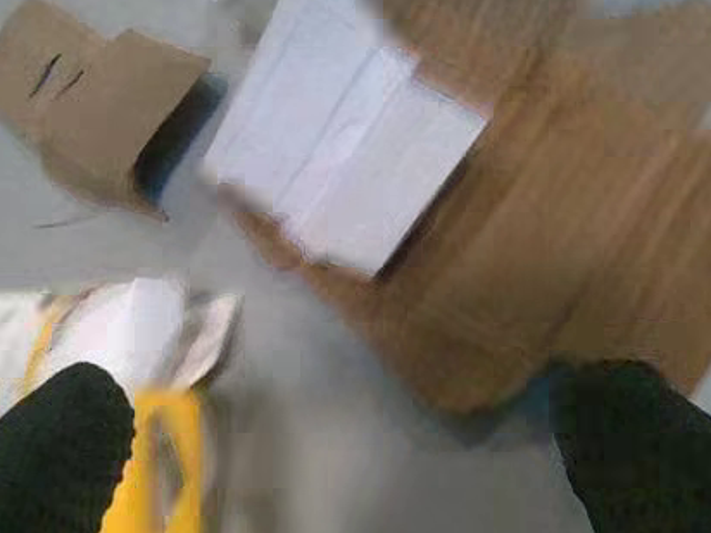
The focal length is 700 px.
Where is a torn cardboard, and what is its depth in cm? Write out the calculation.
Position in the image: (83, 95)
Endpoints: (54, 178), (104, 38)
Apparent span = sqrt((104 - 54)^2 + (178 - 38)^2) = 149 px
Physical span ≈ 5.3 cm
Depth = focal length * physical span / apparent span = 700 * 5.3 / 149 = 24.9 cm
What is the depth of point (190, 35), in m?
0.225
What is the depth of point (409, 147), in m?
0.151
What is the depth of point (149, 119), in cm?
20.5
